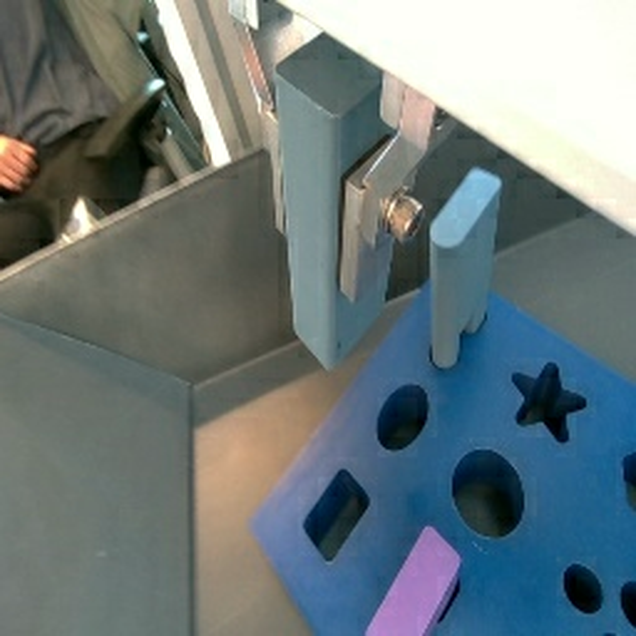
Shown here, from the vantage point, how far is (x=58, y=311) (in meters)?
0.350

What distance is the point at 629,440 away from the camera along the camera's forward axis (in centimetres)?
24.0

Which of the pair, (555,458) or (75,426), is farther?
(75,426)

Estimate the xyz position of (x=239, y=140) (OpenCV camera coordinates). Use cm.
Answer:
(-6.6, -12.5, 36.1)

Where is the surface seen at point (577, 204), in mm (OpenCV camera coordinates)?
(262, -83, 376)

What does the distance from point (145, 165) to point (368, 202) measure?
43.63 inches

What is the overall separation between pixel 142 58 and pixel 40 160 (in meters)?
0.342

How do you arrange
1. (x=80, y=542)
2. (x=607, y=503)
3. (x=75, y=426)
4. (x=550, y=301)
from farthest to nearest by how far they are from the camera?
(x=550, y=301) → (x=75, y=426) → (x=80, y=542) → (x=607, y=503)

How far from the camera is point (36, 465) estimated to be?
0.296m

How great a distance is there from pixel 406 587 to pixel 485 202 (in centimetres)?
16.3

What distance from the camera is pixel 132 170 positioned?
1.013 metres

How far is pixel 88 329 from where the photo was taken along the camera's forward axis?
36.3 centimetres

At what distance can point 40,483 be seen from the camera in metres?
0.291

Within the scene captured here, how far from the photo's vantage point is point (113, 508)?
30.9 cm

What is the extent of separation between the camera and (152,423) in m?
0.362

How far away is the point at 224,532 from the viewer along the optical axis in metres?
0.328

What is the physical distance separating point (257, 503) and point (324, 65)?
290 millimetres

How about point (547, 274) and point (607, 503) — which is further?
point (547, 274)

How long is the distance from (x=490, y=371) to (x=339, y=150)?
0.741 ft

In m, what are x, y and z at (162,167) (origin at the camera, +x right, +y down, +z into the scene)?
(-0.410, -0.313, 1.070)

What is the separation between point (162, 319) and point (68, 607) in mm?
184

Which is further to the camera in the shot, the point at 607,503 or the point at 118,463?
the point at 118,463

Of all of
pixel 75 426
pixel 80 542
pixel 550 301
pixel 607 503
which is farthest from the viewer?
pixel 550 301
